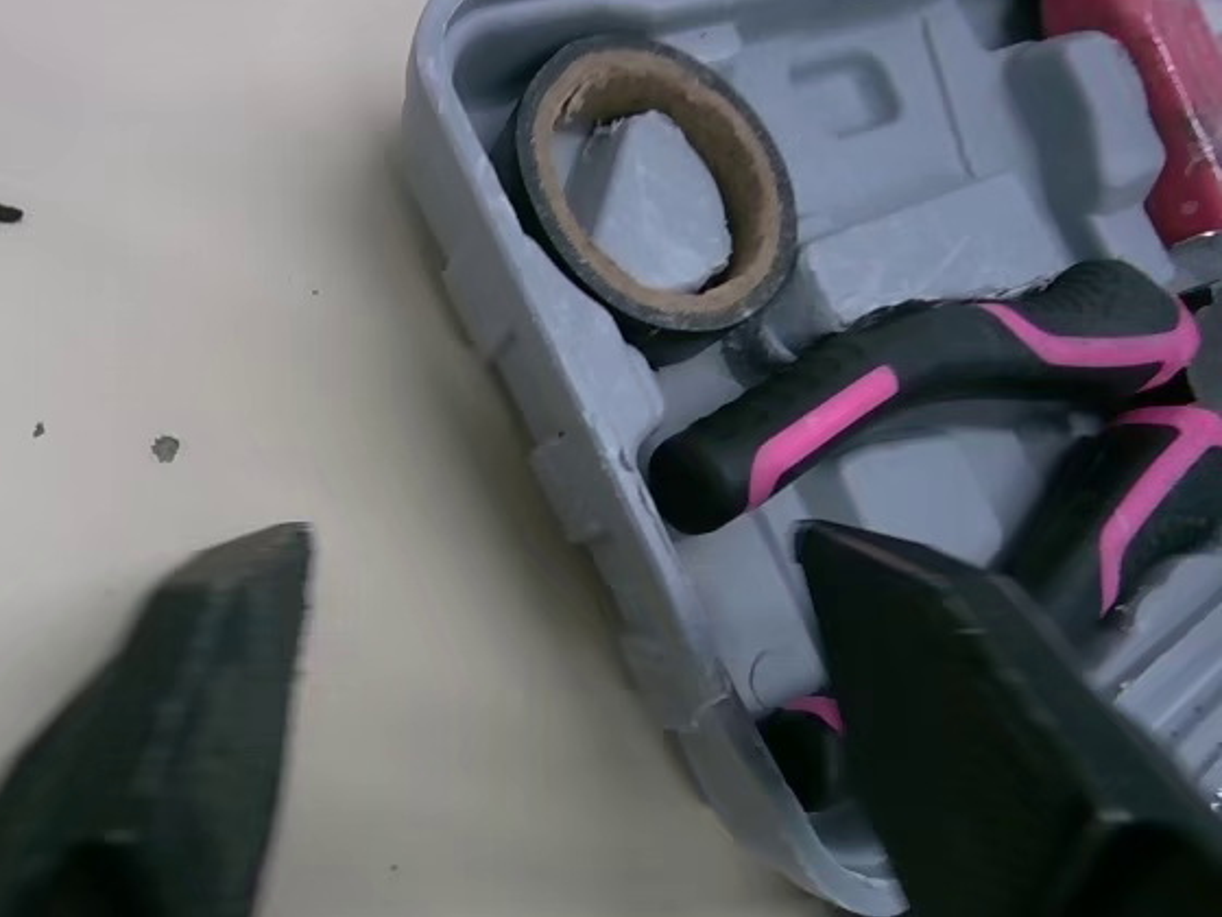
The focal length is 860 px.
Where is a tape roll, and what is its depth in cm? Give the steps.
Location: (557, 241)
Endpoints: (579, 42), (733, 326)
Size in pixels = sqrt((733 - 579)^2 + (326 - 42)^2) = 323 px
Physical size ≈ 4.1 cm
Distance from the camera = focal length * physical size / size in pixels = 860 * 4.1 / 323 = 10.9 cm
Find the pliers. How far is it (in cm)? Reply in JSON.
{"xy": [852, 409], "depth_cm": 11.1}
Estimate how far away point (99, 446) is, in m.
0.097
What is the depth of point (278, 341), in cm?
10.4
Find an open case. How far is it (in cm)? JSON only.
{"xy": [529, 405], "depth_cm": 10.4}
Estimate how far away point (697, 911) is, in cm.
10.9
